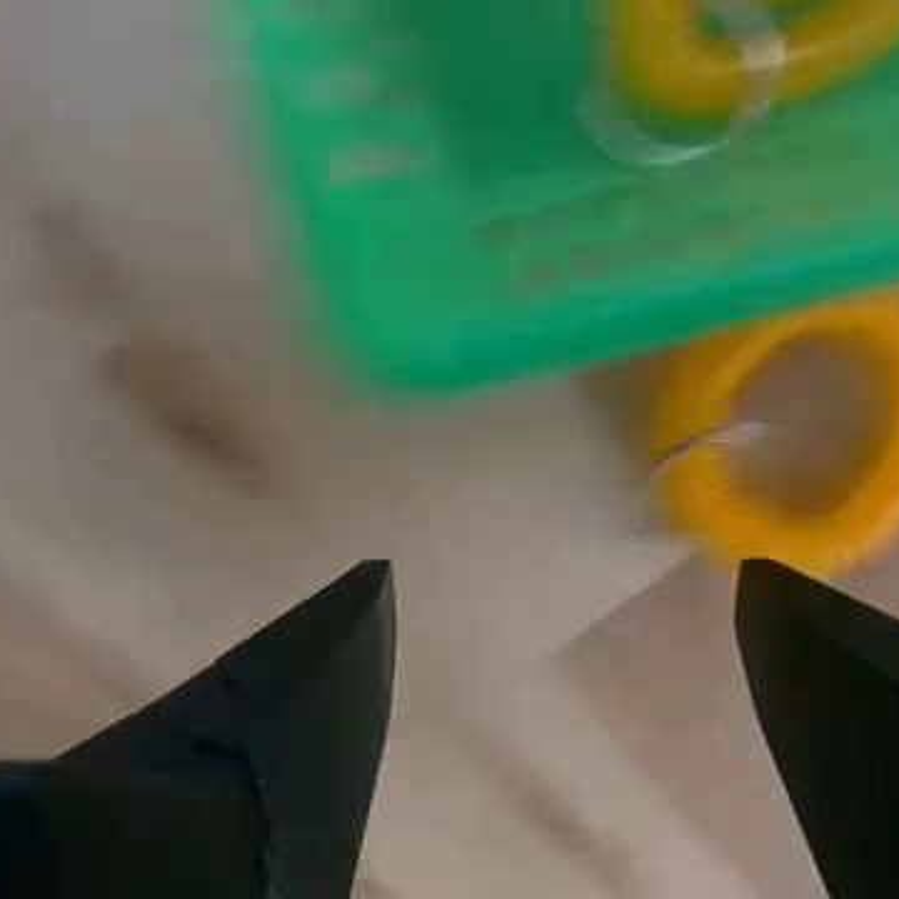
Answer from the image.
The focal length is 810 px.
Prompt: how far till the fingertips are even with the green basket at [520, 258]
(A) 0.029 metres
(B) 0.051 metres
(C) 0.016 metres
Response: A

